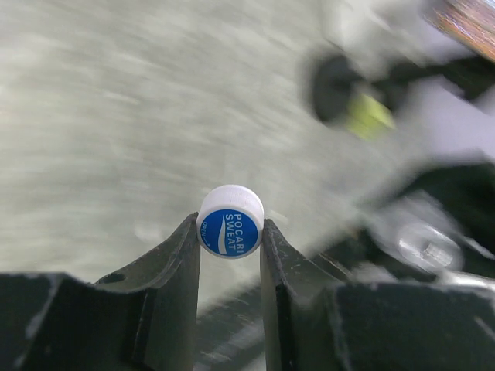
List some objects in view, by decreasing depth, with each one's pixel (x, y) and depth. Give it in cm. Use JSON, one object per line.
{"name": "yellow object", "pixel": [367, 117], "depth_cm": 47.8}
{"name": "black chair caster wheel", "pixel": [334, 79], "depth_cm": 42.9}

